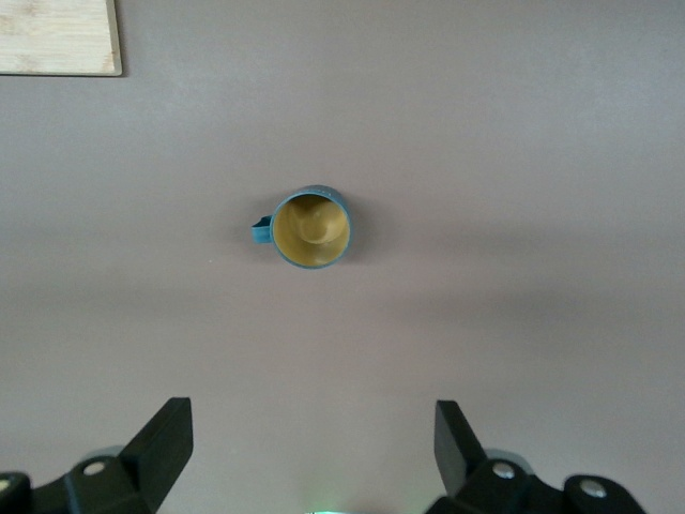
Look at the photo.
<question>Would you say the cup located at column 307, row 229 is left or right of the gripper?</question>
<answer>left</answer>
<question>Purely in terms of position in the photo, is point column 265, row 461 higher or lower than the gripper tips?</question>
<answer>lower</answer>
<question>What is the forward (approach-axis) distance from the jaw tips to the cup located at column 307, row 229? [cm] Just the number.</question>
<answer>36.5</answer>
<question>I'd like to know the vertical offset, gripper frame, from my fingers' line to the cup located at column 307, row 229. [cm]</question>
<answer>up 5.4</answer>
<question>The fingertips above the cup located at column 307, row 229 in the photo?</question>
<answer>no</answer>
